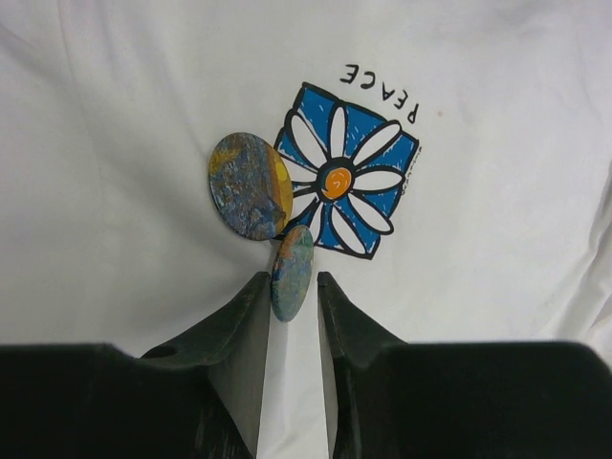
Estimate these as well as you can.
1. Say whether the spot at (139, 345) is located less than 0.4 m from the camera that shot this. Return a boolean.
true
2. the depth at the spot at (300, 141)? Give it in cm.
Looks like 16.6 cm.
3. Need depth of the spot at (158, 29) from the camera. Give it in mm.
About 132 mm from the camera.
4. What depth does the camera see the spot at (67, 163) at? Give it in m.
Roughly 0.131 m from the viewpoint.
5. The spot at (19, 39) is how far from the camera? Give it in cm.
The camera is 11.7 cm from the spot at (19, 39).
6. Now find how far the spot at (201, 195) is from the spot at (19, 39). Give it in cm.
About 7.5 cm apart.
